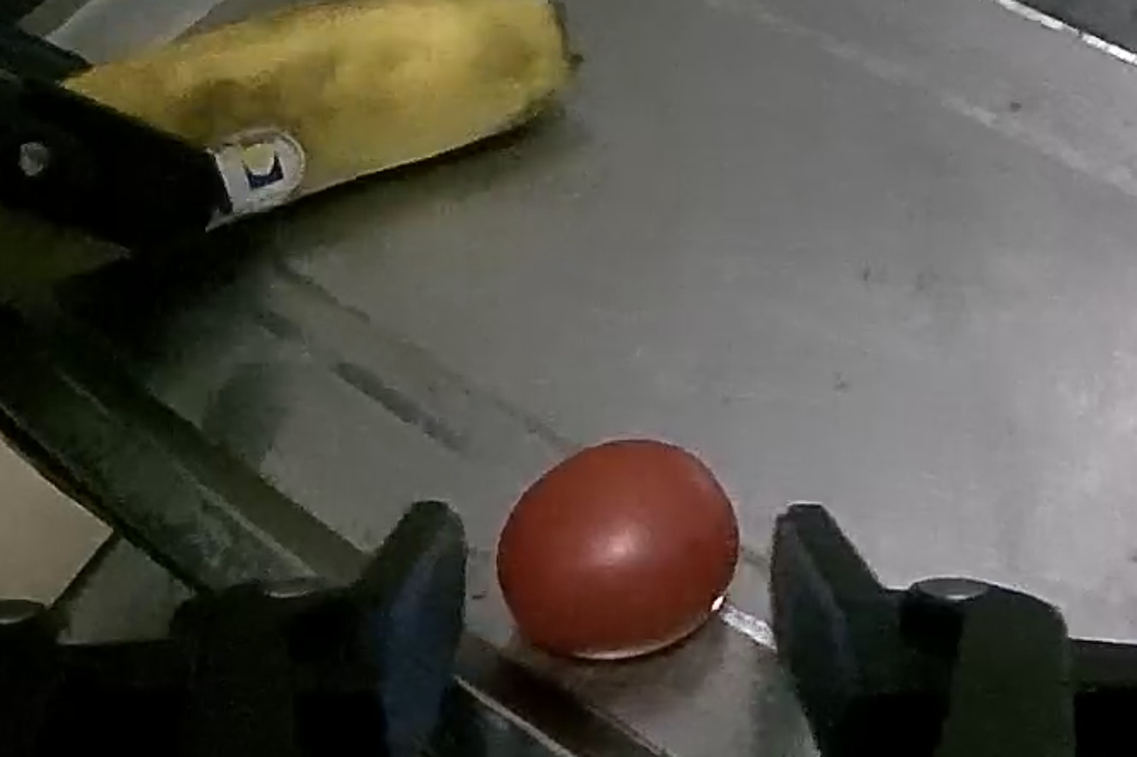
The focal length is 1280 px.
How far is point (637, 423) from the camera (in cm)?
22.1
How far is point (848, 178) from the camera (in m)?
0.26
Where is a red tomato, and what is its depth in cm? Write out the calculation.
Location: (617, 550)
Edges: (510, 606), (727, 497)
Span in pixels = sqrt((727 - 510)**2 + (606 - 497)**2) = 243 px
True span ~ 3.0 cm
Distance = focal length * true span / span in pixels = 1280 * 3.0 / 243 = 15.8 cm
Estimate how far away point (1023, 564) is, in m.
0.20
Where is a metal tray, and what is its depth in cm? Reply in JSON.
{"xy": [988, 233], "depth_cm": 24.5}
